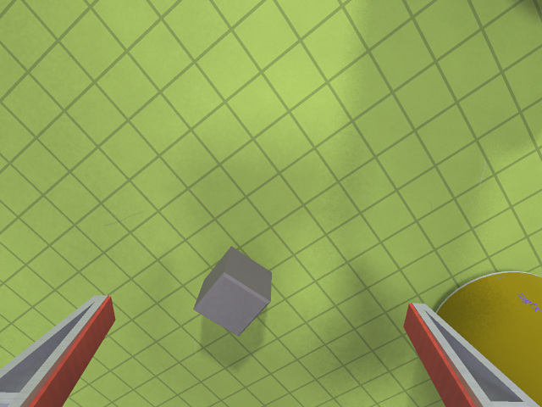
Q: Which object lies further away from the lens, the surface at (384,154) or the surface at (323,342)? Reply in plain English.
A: Between the surface at (384,154) and the surface at (323,342), the object deeper in the scene is the surface at (323,342).
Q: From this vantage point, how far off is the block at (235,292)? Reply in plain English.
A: The block at (235,292) appears at a camera distance of 13.4 centimetres.
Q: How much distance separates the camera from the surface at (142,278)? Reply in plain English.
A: In camera coordinates, the surface at (142,278) has a depth of 16.1 centimetres.
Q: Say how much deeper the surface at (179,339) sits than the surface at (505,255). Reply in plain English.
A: From the camera, the surface at (179,339) is more distant than the surface at (505,255) by 2.3 centimetres.
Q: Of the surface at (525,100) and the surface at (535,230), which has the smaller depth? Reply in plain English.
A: Of the two, the surface at (525,100) and the surface at (535,230), the one nearest the camera is the surface at (525,100).
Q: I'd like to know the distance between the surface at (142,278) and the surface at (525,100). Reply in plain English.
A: The distance separating the surface at (142,278) and the surface at (525,100) is roughly 18.7 centimetres.
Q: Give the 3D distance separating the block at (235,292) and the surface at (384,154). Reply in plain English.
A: Measured in 3D, the distance from the block at (235,292) to the surface at (384,154) is 8.6 centimetres.
